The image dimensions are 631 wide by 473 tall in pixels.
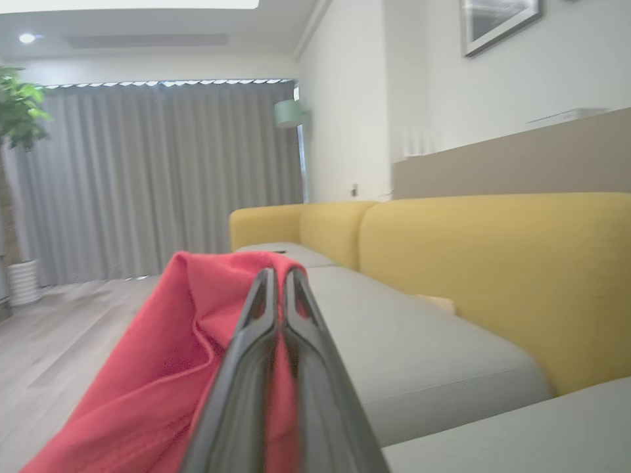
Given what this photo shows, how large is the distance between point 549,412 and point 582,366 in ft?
0.967

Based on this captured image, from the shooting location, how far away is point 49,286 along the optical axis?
3.057m

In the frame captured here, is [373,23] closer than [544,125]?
No

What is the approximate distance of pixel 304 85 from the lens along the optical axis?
135.40 inches

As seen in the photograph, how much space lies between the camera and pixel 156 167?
131.11 inches

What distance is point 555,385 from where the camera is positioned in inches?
29.41

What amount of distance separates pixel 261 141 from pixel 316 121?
2.529 ft

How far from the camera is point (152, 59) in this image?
3.208 metres

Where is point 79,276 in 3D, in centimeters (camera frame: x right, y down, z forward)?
(-253.1, 42.2, 314.6)

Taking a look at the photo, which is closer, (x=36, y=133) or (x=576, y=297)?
(x=576, y=297)

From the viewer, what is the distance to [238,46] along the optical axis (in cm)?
336.5

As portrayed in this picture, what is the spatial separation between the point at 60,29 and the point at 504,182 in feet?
11.566

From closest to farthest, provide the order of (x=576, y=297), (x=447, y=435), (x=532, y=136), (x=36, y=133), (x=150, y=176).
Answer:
1. (x=447, y=435)
2. (x=576, y=297)
3. (x=532, y=136)
4. (x=36, y=133)
5. (x=150, y=176)

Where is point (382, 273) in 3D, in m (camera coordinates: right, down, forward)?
(0.302, 0.170, 1.496)

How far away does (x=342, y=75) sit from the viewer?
251.8 centimetres

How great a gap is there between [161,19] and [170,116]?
921 millimetres

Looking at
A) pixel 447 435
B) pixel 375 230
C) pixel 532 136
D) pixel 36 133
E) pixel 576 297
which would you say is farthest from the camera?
pixel 36 133

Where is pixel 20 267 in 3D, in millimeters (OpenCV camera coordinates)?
(-2454, 249, 2361)

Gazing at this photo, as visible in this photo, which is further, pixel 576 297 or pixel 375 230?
pixel 375 230

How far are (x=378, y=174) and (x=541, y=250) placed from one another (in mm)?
1419

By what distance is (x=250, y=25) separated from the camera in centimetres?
300.4

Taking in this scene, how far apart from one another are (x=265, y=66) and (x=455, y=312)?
3466mm

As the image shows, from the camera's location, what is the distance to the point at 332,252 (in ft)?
6.776
